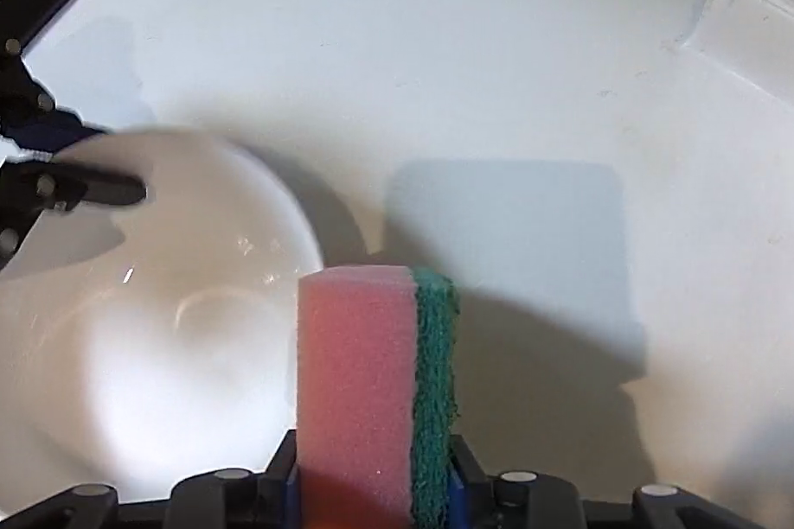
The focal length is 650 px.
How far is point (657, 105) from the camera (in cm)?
29.2
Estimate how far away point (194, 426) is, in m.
0.25
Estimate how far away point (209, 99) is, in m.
0.32
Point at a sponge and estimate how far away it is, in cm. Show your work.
Position in the image: (375, 328)
Edge pixels: (297, 426), (449, 430)
Size in the image = √((449 − 297)² + (430 − 426)²) = 152 px
Physical size ≈ 2.8 cm
Depth = focal length × physical size ÷ size in the image = 650 × 2.8 ÷ 152 = 12.0 cm
